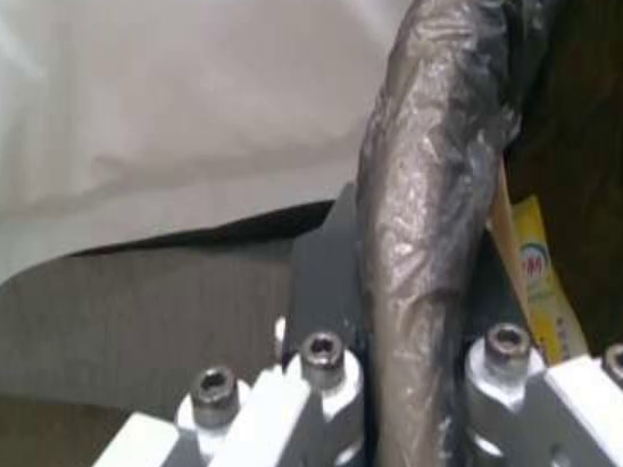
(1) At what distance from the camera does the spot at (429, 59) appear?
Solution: 0.117 m.
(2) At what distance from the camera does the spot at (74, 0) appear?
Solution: 0.251 m.
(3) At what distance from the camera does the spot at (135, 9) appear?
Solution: 0.258 m.
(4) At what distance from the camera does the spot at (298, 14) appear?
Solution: 0.273 m.
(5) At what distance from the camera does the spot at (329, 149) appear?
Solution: 0.335 m.
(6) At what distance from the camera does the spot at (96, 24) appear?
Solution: 0.259 m.
